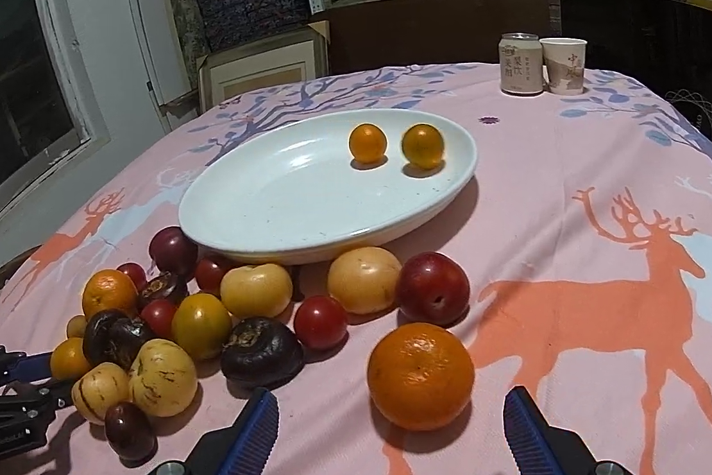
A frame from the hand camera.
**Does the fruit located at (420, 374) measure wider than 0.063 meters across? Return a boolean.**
false

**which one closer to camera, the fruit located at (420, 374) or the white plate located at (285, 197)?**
The fruit is closer to the camera.

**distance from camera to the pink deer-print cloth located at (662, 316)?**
The pink deer-print cloth located at (662, 316) sits about 0.19 meters away.

